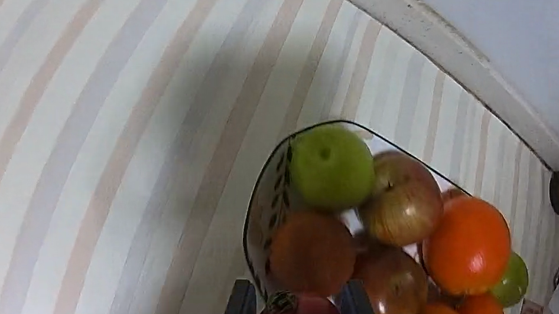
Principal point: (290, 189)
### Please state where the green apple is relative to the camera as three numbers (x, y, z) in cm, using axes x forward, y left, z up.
[20.7, -2.0, 1.7]

